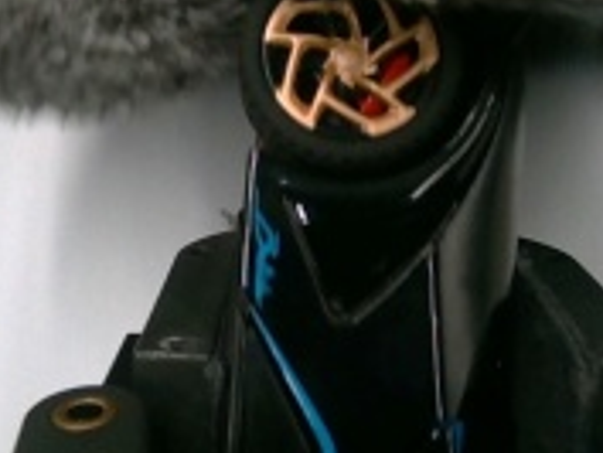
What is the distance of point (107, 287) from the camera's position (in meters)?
0.150

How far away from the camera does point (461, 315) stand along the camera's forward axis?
7.6 centimetres

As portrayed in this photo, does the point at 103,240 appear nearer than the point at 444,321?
No

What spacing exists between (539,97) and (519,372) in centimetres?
10.0

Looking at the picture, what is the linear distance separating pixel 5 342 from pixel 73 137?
0.149 feet

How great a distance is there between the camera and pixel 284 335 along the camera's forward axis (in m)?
0.074

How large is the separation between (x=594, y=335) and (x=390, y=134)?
28 mm

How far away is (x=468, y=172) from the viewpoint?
72mm

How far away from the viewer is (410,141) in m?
0.069

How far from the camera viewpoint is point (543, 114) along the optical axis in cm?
16.6

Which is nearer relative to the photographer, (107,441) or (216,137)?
(107,441)

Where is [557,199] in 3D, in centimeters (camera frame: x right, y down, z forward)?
(5.5, -0.6, 15.9)

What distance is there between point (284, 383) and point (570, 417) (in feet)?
0.091

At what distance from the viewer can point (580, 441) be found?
70 millimetres

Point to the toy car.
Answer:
[342,389]

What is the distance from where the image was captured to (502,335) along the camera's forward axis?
0.267 ft

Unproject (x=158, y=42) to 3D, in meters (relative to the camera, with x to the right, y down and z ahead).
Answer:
(-0.019, -0.024, 0.096)
